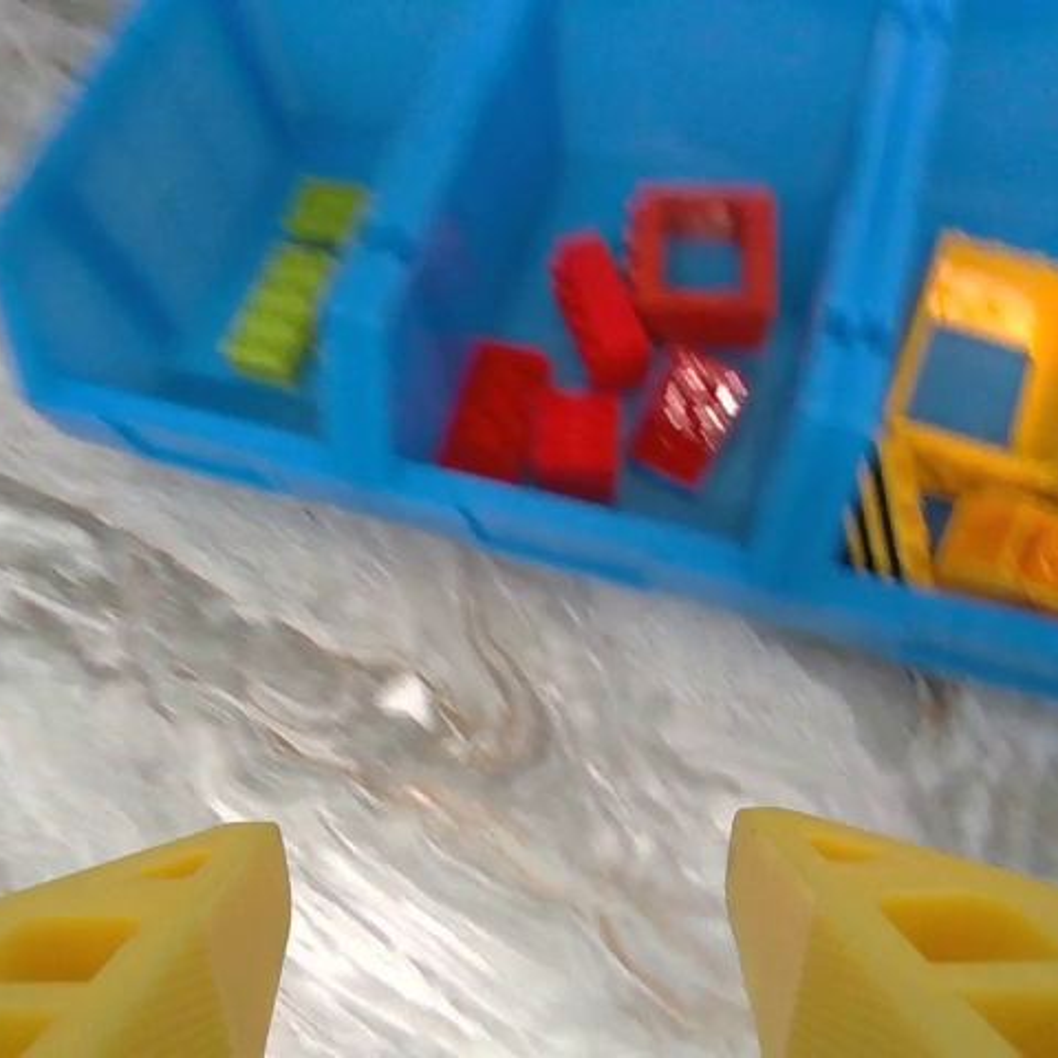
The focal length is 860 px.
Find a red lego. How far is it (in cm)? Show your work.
Location: (594, 296)
Opposite edges: (570, 238), (631, 387)
Apparent size = √((631 - 570)² + (387 - 238)²) = 161 px
Physical size ≈ 7.2 cm
Distance from the camera = focal length · physical size / apparent size = 860 · 7.2 / 161 = 38.5 cm
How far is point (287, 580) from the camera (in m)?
0.365
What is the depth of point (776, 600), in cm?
28.7
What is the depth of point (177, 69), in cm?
37.1
